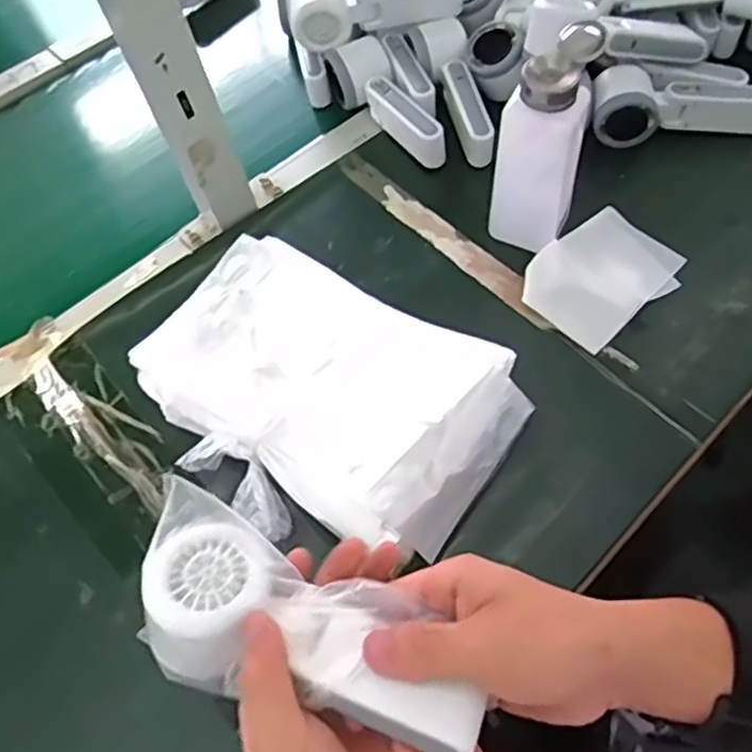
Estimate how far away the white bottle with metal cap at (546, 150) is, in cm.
55.1
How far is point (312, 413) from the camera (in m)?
0.470
